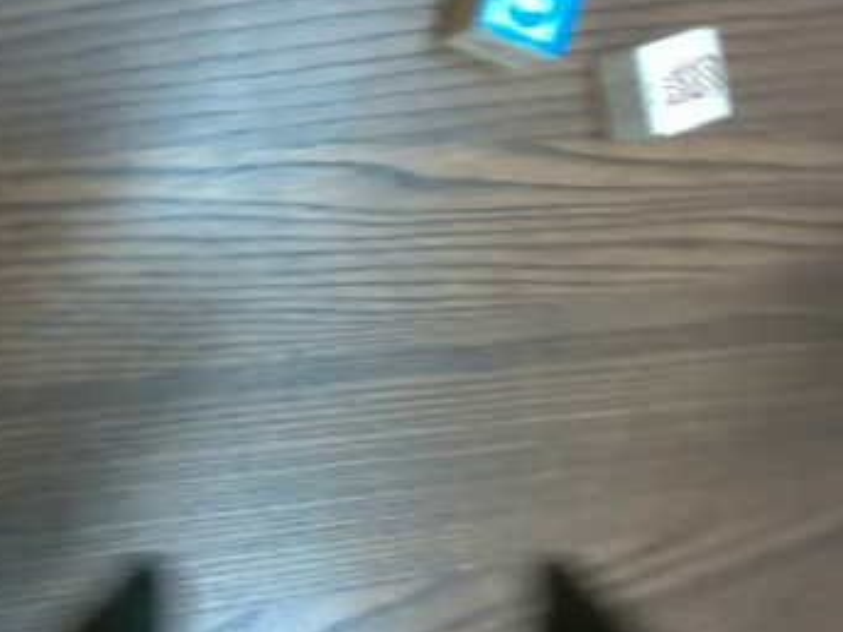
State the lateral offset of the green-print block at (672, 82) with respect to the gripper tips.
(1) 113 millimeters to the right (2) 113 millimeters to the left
1

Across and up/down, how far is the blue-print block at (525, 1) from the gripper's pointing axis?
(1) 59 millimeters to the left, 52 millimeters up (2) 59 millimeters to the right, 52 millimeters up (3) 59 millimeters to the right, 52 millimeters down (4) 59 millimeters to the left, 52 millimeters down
2

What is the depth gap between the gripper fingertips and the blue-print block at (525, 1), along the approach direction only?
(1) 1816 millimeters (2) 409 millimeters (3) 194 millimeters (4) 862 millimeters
3

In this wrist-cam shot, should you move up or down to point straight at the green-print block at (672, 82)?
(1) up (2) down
1

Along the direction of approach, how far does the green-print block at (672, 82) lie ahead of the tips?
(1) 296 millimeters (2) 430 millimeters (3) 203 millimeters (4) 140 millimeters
3

